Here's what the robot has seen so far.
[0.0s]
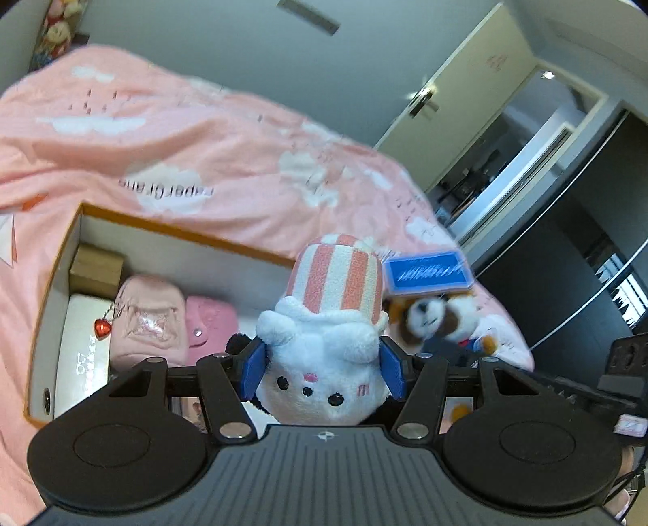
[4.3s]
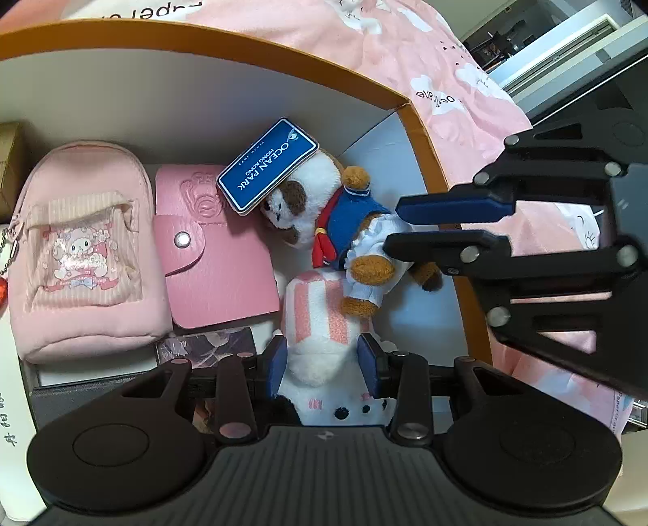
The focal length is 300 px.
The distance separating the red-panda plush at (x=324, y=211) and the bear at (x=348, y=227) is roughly 0.018 metres.
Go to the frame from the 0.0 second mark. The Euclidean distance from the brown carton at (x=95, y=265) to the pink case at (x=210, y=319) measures 0.151 metres.
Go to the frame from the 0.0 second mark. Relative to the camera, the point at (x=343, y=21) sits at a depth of 1.367 metres.
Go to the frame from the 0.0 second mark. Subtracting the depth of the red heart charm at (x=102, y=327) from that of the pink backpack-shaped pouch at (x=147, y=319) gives 0.036 metres.
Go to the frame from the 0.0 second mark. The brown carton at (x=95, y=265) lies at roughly 0.236 metres from the camera.
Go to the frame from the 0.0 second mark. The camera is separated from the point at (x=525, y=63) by 1.591 metres.
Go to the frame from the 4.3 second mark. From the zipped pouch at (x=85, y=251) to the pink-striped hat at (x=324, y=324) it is 0.123 metres.
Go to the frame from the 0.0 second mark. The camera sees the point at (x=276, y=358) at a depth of 0.130 metres.
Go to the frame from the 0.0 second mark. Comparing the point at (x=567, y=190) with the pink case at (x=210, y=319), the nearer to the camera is the pink case at (x=210, y=319).
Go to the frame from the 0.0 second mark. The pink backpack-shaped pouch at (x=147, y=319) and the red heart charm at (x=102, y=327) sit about 0.051 metres from each other.
